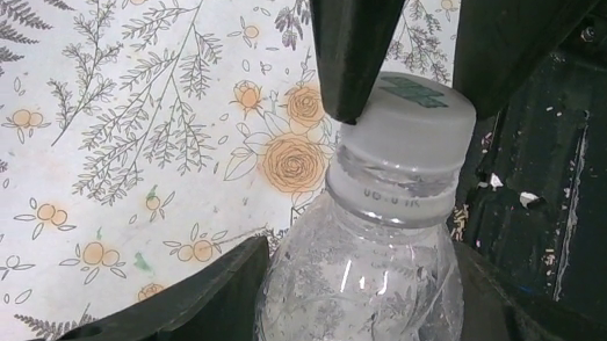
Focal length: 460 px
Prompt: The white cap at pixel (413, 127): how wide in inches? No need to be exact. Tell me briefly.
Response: Somewhere near 1 inch.

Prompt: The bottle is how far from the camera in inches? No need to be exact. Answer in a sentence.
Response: I'd say 4 inches.

